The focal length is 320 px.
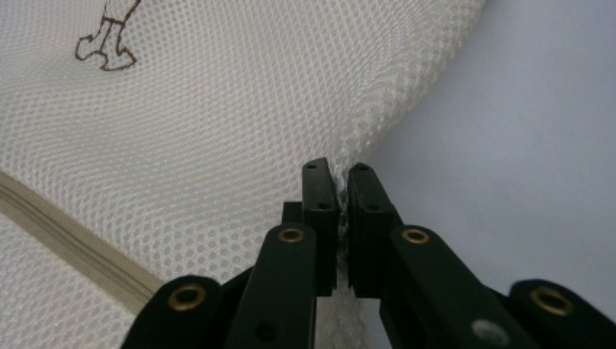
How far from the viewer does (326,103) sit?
0.14 meters

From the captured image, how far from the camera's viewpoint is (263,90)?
15.4 cm

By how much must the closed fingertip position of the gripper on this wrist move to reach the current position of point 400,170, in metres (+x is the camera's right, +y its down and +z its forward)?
(0.030, -0.008, 0.022)

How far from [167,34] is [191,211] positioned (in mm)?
112

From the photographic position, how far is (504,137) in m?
0.14

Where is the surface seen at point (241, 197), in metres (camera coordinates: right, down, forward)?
(-0.025, 0.009, 0.123)

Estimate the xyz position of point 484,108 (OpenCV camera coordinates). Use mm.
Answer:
(81, -30, 144)

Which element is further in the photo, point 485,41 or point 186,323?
point 485,41

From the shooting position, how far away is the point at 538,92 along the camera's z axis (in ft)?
0.48

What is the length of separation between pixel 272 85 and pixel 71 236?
0.350 feet

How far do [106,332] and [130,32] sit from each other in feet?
0.52

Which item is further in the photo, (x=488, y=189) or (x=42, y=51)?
(x=42, y=51)

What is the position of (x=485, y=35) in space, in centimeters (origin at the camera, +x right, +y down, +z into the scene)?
(9.3, -7.2, 16.4)

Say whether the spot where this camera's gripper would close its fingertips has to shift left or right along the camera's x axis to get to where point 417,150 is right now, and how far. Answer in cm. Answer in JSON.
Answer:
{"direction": "right", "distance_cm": 3.9}

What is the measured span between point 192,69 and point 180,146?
4.7 centimetres

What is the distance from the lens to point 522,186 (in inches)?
4.96

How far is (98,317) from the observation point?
0.10 m

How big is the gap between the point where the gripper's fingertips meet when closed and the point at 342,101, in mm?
44

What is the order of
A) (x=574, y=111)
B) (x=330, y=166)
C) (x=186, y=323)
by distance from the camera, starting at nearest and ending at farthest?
(x=186, y=323)
(x=330, y=166)
(x=574, y=111)

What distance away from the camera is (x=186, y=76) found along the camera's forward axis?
0.17 metres

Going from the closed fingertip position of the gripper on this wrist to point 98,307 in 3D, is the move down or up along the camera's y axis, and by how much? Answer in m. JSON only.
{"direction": "down", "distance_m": 0.038}

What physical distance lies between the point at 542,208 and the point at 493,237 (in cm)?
2.4

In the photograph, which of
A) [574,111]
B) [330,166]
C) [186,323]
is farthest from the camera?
[574,111]

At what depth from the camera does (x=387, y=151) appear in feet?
0.46

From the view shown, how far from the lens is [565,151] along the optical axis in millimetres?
131

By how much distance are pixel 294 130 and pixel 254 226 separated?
4.7 centimetres

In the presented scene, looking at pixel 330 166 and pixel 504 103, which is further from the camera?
pixel 504 103
